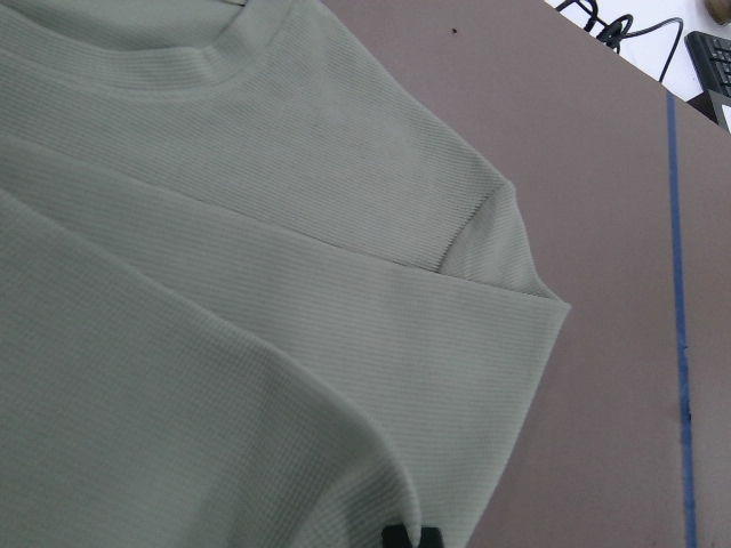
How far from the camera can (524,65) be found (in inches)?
14.07

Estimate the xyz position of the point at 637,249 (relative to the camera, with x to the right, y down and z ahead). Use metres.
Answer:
(0.186, -0.016, 0.363)

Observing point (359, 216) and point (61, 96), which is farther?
point (359, 216)

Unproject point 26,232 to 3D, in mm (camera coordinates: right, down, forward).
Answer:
(-117, -14, 181)

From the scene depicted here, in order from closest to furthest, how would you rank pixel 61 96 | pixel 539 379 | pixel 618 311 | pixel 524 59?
pixel 61 96 < pixel 539 379 < pixel 618 311 < pixel 524 59

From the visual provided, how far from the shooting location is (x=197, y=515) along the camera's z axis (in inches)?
6.96

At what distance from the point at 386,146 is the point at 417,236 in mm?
50

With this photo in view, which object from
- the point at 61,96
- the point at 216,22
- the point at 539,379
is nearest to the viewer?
the point at 61,96

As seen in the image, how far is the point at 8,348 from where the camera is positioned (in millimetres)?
171

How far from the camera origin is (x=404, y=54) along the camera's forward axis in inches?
12.01

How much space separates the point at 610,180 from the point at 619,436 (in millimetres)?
173

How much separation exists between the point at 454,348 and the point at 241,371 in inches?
4.37

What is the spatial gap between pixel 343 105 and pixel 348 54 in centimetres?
3.3

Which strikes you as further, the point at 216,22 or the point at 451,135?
the point at 451,135

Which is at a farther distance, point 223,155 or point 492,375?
point 492,375

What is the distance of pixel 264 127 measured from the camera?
244mm

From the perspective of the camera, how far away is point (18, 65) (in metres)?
0.199

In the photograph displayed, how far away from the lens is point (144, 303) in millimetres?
187

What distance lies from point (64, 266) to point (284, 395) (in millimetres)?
89

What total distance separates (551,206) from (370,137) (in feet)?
0.429

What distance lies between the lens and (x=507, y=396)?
0.857 feet

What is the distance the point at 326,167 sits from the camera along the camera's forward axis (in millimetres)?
255

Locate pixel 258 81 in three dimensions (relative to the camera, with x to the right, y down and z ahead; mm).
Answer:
(-51, -90, 249)
